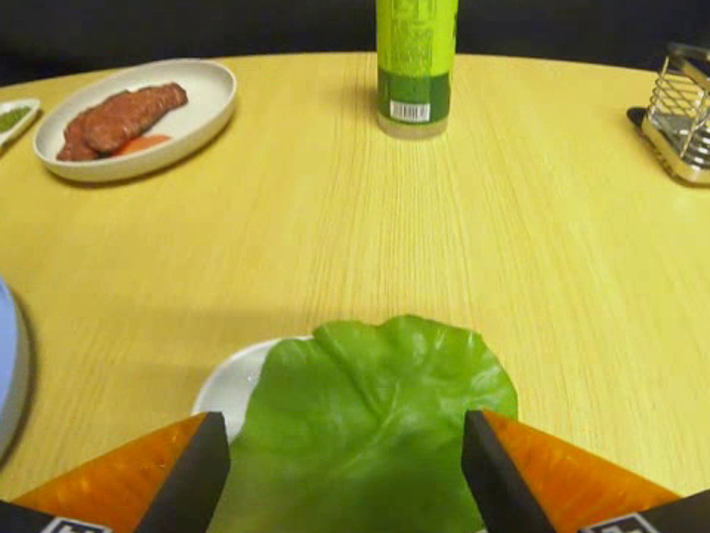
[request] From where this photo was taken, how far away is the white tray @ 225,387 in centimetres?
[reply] 20.7 cm
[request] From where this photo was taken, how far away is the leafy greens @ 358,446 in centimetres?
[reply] 16.3 cm
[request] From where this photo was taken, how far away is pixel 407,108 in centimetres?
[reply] 34.4 cm
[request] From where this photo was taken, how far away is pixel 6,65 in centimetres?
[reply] 55.6 cm
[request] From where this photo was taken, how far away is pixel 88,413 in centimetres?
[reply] 20.9 cm
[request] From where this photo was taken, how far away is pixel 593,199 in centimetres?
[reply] 30.9 cm
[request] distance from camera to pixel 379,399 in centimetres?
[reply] 17.3 cm
